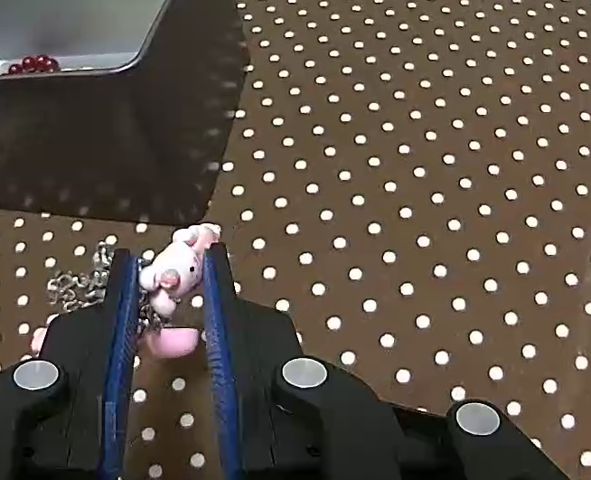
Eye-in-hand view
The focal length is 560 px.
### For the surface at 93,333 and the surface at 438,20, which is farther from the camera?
the surface at 438,20

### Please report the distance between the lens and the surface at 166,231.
about 189 millimetres

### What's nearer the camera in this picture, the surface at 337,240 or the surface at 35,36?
the surface at 337,240

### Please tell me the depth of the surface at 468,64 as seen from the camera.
about 216 millimetres

